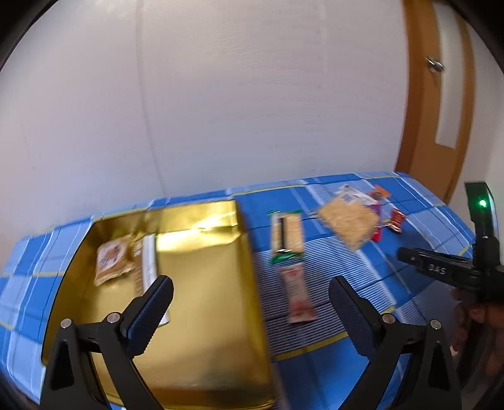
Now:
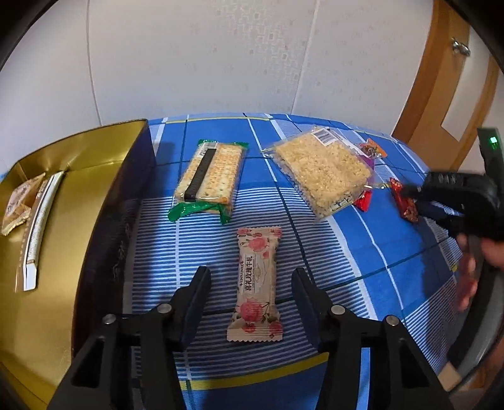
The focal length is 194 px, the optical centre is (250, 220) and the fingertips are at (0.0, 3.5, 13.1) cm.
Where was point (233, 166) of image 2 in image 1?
[300, 229]
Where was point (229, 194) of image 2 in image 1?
[303, 246]
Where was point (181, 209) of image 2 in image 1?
[276, 258]
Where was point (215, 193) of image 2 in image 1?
[295, 247]
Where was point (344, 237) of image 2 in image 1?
[368, 259]
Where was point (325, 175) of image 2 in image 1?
[352, 225]
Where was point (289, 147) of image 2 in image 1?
[327, 210]
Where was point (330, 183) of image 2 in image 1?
[355, 230]
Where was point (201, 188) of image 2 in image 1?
[285, 245]
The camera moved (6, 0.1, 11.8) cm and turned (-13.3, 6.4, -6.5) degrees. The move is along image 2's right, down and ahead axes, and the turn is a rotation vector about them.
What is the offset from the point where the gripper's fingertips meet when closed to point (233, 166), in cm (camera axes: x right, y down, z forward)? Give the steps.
Match in image 1: (300, 229)
Lens distortion: small
With the camera's turn undone = (300, 229) rotated by (13.3, -6.4, 6.5) degrees = (279, 188)
Disparity in x = 279 - 233 = 46 px
Pixels from centre = 279 - 250 = 29 px
Depth = (focal length * move right - pixels from centre * move ahead) / disparity = (194 * 6 - 29 * 11.8) / 46 = (1164 - 342.2) / 46 = 821.8 / 46 = 17.9 cm
Right of the camera = (x - centre x) * depth / focal length = (233 - 250) * 17.9 / 194 = -1.6 cm
Down from the camera = (y - centre y) * depth / focal length = (166 - 220) * 17.9 / 194 = -5.0 cm
Offset = (right, down, depth) - fingertips = (-1.6, -5.0, 17.9) - (0.0, 3.5, 13.1) = (-1.6, -8.5, 4.8) cm
Between the fingers? no
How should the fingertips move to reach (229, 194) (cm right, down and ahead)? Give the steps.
Match in image 1: (303, 246)
Lens distortion: too large to triangulate
Depth by eye ~ 15.2 cm
Right of the camera = (x - centre x) * depth / focal length = (229 - 250) * 15.2 / 194 = -1.6 cm
Down from the camera = (y - centre y) * depth / focal length = (194 - 220) * 15.2 / 194 = -2.0 cm
Offset = (right, down, depth) - fingertips = (-1.6, -2.0, 15.2) - (0.0, 3.5, 13.1) = (-1.6, -5.5, 2.1) cm
Between the fingers? no
